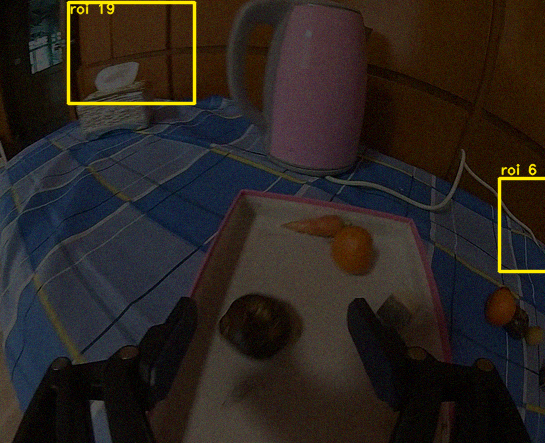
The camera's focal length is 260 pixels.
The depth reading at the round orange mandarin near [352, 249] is 8 in.
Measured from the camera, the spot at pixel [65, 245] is 9 in away.
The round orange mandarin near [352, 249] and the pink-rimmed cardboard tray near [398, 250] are 3 in apart.
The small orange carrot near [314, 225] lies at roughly 10 in from the camera.
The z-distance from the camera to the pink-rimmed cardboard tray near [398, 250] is 10 in.
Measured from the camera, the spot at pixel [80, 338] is 6 in away.
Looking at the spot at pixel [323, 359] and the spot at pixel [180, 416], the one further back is the spot at pixel [323, 359].
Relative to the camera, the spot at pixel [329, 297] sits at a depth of 8 in.
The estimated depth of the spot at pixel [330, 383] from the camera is 6 in.
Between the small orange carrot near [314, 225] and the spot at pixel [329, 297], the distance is 3 in.
